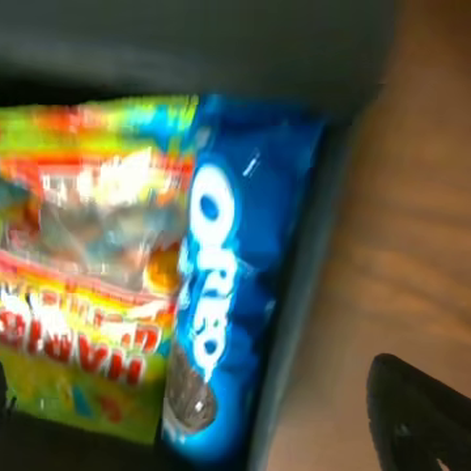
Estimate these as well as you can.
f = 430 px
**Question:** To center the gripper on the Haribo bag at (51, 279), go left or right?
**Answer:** My answer: left.

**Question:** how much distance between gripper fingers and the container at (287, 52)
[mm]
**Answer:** Approximately 99mm.

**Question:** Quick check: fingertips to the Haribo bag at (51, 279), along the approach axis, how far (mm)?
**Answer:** Looks like 116mm.

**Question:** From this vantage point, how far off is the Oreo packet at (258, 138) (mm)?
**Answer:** 159mm from the camera.

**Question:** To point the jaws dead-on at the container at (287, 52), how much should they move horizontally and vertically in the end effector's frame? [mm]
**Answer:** Shift 31mm right and 68mm up.

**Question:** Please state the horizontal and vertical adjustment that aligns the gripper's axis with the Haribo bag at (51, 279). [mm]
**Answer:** The gripper should go 67mm left and 41mm down.

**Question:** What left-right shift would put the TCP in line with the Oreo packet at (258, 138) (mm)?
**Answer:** It's 29mm right.

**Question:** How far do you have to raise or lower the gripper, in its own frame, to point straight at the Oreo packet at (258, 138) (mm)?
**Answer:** Target offset 38mm up.

